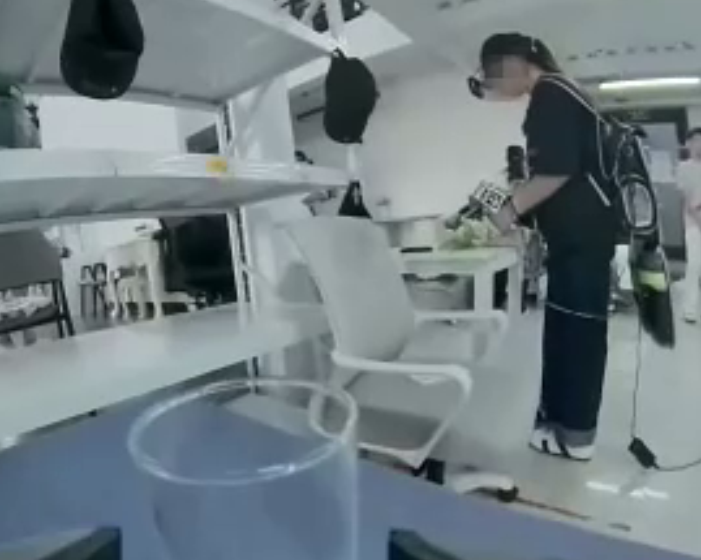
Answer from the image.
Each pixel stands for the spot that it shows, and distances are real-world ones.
Q: What is the Euclidean distance between point [543, 543] and point [345, 342]?
A: ~0.712 meters.
Q: distance between point [363, 264] and point [76, 277]?
A: ~4.598 meters.
Q: Using depth, how far is point [514, 110] from point [108, 475]?
A: ~5.148 meters.
Q: Depth of point [363, 264] from the viewer?
A: ~1.108 meters.
Q: What's the range from the camera to point [483, 147]?
A: ~4.664 meters.
Q: How far off is point [543, 543] from whoever took this picture?
A: ~0.191 meters.
Q: Camera distance of point [514, 110]?
A: ~4.459 meters.
